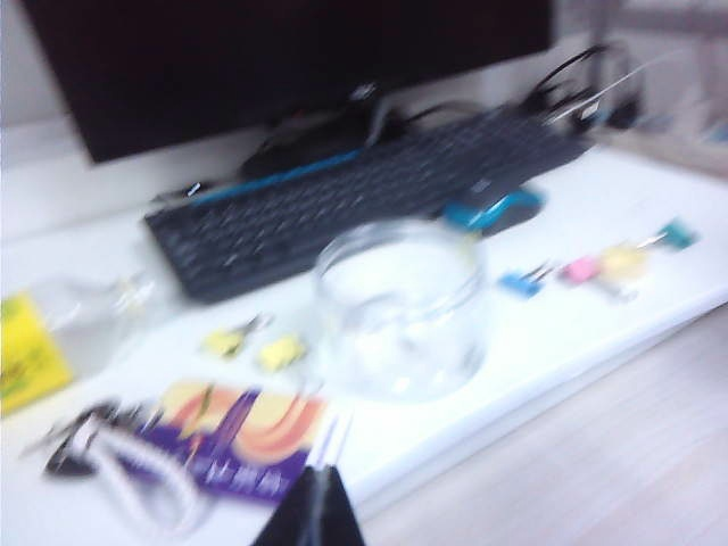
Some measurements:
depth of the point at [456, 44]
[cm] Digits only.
57.9
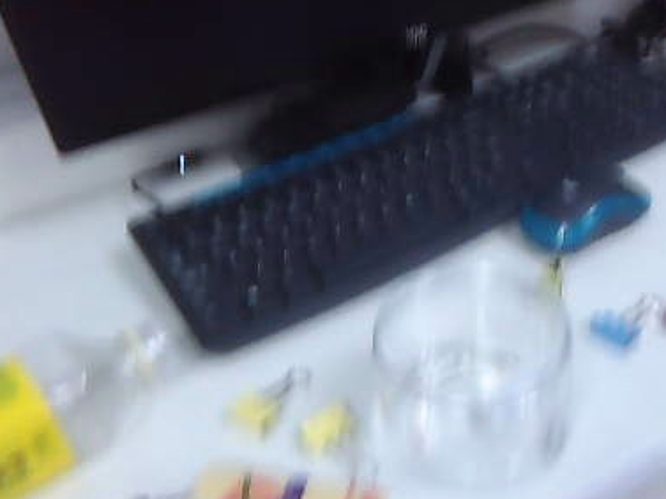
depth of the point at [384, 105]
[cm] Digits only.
67.1
